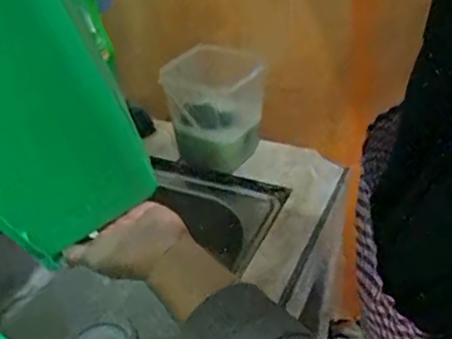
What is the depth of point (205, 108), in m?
0.80
